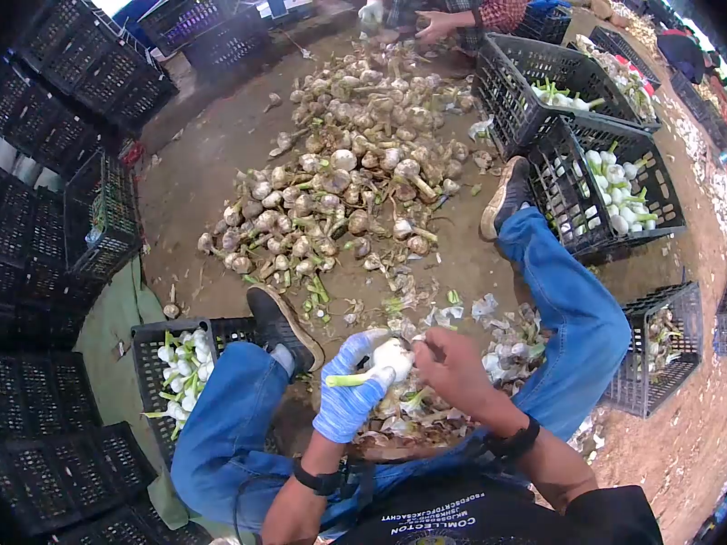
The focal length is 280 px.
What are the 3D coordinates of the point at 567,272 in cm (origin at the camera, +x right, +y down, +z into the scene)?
(38.0, -0.2, 42.0)

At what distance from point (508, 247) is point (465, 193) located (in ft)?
0.672

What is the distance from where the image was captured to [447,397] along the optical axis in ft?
0.990

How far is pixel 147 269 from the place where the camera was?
2.645 feet

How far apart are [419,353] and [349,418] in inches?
4.59

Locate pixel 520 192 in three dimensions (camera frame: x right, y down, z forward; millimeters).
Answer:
(390, -203, 600)

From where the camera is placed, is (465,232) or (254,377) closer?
(254,377)

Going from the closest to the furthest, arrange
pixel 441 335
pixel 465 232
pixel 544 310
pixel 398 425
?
1. pixel 441 335
2. pixel 544 310
3. pixel 398 425
4. pixel 465 232

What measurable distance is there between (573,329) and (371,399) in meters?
0.364

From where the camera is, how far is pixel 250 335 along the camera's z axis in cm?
66.7

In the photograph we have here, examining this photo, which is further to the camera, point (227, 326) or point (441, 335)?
point (227, 326)

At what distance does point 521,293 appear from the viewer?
0.644 m

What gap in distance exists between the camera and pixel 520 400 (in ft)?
1.273

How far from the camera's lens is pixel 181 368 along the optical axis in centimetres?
56.5

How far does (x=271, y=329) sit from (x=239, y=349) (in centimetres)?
11.6

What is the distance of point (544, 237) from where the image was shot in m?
0.489

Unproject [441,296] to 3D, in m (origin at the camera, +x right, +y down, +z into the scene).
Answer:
(0.189, 0.058, 0.658)

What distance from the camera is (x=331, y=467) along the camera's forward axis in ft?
0.963

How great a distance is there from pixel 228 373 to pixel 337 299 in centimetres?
32.8

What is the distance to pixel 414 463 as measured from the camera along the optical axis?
402 millimetres

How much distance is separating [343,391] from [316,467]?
11.5 cm

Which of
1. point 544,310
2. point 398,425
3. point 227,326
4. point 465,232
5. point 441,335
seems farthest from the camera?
point 465,232

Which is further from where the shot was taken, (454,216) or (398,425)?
(454,216)
